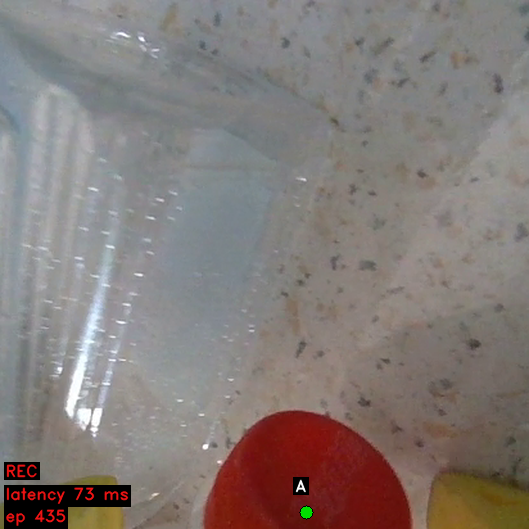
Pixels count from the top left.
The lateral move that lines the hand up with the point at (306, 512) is 0.5 cm to the right.
